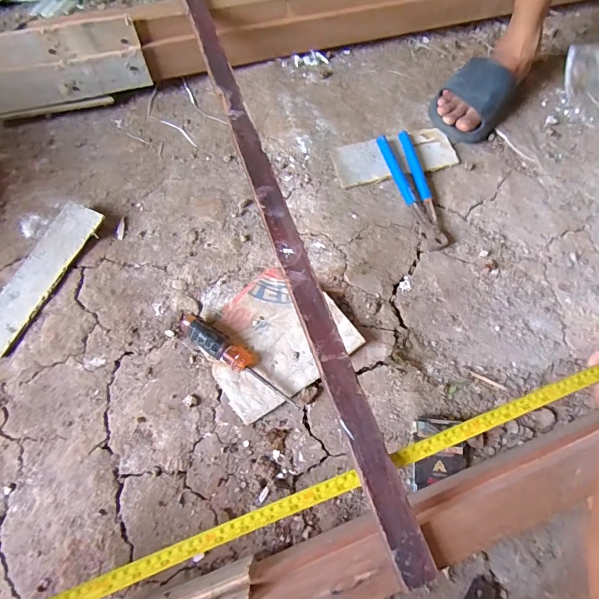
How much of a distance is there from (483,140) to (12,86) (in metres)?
0.819

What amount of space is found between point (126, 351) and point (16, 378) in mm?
143

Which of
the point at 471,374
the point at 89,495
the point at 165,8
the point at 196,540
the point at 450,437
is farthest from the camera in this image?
the point at 165,8

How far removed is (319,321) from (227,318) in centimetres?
17.7

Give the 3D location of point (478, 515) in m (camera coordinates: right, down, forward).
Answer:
(0.182, 0.220, 0.401)

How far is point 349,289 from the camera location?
604mm

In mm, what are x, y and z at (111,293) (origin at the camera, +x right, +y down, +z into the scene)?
(-280, -9, 592)

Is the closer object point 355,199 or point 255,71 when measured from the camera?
point 355,199

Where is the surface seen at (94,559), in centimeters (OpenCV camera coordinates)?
(-23.7, 30.0, 46.4)

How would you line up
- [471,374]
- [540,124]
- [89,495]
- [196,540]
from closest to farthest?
[196,540] → [89,495] → [471,374] → [540,124]

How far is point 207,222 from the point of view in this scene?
65.2cm

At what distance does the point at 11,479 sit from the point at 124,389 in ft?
0.535

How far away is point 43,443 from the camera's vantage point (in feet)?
1.683

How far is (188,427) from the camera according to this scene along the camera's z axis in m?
0.524

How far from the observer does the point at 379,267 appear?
0.621 meters

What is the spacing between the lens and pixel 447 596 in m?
0.468

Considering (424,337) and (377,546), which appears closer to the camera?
(377,546)

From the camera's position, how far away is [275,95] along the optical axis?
2.458 feet

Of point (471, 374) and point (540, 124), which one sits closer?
point (471, 374)

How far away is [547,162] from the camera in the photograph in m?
0.725

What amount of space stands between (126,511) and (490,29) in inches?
45.33

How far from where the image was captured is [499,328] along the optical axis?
1.977 ft

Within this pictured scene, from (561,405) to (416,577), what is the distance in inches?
14.10
